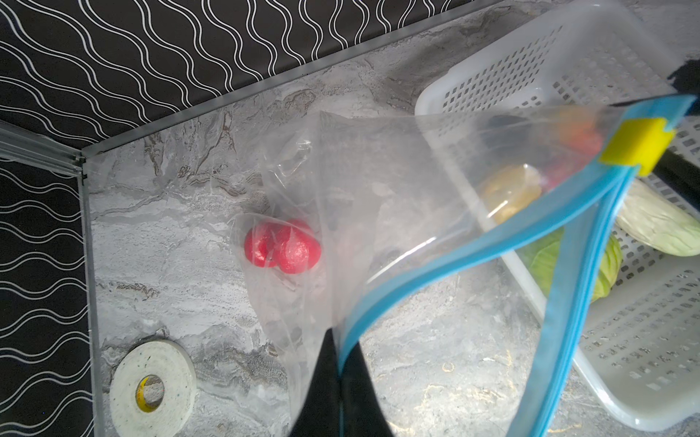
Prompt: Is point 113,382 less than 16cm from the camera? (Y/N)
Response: N.

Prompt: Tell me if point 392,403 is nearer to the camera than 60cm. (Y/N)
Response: Y.

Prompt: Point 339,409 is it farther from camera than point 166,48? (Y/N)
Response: N.

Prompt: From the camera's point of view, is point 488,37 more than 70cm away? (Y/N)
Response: N.

